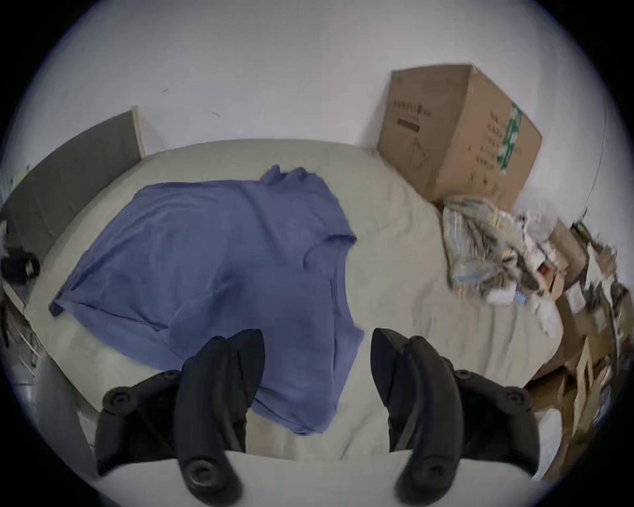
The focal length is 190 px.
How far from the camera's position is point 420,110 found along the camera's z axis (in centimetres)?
51.3

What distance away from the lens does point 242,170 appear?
534 mm

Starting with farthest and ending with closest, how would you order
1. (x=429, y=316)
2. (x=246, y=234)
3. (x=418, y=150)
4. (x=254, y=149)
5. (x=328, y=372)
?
1. (x=254, y=149)
2. (x=418, y=150)
3. (x=246, y=234)
4. (x=429, y=316)
5. (x=328, y=372)

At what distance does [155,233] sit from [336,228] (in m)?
0.369

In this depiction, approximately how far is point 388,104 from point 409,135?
0.346 metres

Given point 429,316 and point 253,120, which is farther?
point 253,120

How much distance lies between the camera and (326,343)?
20.4cm

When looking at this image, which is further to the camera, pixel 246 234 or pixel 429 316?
pixel 246 234

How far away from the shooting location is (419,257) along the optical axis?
1.127 feet

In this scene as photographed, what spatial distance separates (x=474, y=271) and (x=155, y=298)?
565mm

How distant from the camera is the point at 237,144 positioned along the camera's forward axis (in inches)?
30.69

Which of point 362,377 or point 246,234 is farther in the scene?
point 246,234

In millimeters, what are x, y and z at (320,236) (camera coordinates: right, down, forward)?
(7, -32, 338)

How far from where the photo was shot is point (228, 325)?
20.0 centimetres

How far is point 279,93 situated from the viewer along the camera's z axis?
719 mm

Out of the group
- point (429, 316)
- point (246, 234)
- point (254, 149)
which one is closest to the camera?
point (429, 316)

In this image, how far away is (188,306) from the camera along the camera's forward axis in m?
0.204

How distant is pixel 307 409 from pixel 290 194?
40.8 cm

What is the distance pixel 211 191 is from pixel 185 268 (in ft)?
0.813

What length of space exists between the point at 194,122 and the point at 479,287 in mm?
1398

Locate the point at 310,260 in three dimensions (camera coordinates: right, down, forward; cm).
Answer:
(-0.9, 1.1, 29.9)

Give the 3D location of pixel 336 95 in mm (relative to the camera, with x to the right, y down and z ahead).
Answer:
(105, -825, 745)

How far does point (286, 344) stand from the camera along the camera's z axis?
0.647 ft
